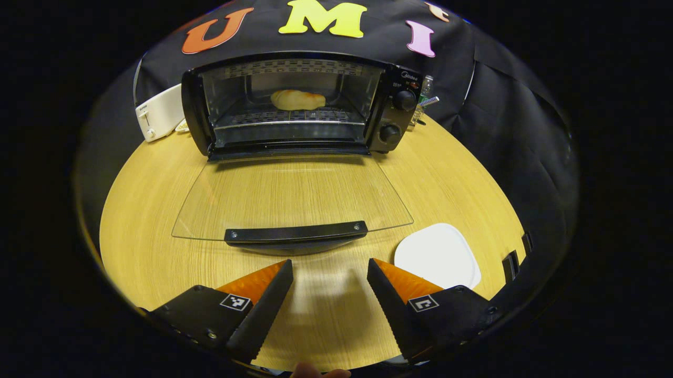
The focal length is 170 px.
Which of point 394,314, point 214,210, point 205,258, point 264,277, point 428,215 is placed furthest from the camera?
point 428,215

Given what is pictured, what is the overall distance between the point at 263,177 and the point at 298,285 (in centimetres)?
16.6

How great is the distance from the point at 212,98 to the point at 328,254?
29.1cm

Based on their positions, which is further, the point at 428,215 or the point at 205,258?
the point at 428,215

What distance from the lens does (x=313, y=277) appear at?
145 mm

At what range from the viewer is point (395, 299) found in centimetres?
7.8

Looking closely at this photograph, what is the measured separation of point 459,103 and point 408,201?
0.90 meters

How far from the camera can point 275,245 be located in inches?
5.56

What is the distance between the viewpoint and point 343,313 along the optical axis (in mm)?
121

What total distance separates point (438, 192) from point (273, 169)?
0.27 meters

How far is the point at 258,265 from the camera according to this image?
0.14 m

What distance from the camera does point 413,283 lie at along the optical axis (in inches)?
3.65

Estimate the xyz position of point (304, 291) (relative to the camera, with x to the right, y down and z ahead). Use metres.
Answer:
(-0.030, 0.107, 0.134)

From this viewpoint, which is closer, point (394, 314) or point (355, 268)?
point (394, 314)

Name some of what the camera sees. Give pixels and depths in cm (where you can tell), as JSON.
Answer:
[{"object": "white toaster", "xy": [157, 113]}, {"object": "black bar handle", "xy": [296, 233], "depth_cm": 14.5}, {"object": "wire rack", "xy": [289, 118]}, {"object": "round light-wood table", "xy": [326, 309], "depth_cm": 12.3}, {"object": "white rounded-square plate", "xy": [437, 255], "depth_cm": 16.6}]

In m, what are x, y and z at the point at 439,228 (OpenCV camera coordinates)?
(0.140, 0.055, 0.191)

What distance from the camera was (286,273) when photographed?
123mm

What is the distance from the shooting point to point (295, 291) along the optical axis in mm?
133
